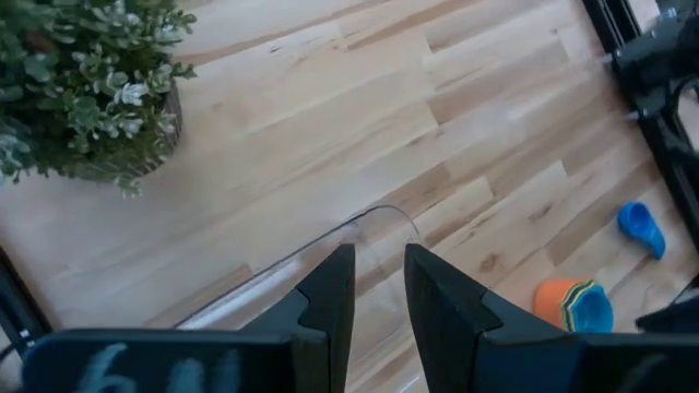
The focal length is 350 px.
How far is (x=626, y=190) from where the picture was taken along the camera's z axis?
59.0cm

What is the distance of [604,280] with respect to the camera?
55.2 cm

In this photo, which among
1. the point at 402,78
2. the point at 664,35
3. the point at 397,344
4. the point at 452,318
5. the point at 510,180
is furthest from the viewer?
the point at 664,35

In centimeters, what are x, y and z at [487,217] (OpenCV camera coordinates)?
(18.8, 2.5, 48.7)

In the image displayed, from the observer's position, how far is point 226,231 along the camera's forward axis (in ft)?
1.222

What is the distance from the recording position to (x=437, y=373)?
0.080 metres

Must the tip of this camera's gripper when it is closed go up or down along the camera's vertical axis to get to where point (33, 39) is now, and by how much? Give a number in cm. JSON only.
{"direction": "up", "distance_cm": 9.3}

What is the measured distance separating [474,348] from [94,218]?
38.1 centimetres

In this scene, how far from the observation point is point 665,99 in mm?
587

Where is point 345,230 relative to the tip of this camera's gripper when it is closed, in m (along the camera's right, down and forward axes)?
(-0.017, 0.018, 0.307)

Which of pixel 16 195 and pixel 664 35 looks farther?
pixel 664 35

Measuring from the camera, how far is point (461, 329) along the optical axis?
0.066 m

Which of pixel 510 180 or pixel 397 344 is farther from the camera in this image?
pixel 510 180

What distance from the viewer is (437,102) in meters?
0.477

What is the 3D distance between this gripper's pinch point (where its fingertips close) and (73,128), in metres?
0.200

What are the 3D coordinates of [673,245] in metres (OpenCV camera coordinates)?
(0.568, 0.080, 0.618)

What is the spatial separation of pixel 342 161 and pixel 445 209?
0.152 meters

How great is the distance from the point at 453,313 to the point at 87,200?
0.379 m

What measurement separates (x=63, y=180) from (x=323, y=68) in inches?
11.49

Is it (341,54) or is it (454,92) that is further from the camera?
(454,92)

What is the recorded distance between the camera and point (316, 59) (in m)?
0.424

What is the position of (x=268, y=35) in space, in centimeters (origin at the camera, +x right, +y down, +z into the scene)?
(-9.6, -18.9, 40.6)

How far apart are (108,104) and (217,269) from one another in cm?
21.3

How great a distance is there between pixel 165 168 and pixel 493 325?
0.370m

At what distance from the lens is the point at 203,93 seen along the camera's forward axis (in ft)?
1.237

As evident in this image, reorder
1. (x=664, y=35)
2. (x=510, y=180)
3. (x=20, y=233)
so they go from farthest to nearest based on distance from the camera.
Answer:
(x=664, y=35) → (x=510, y=180) → (x=20, y=233)

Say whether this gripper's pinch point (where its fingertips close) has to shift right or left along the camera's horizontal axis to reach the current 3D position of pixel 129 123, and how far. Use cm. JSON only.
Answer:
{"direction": "left", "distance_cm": 13.5}
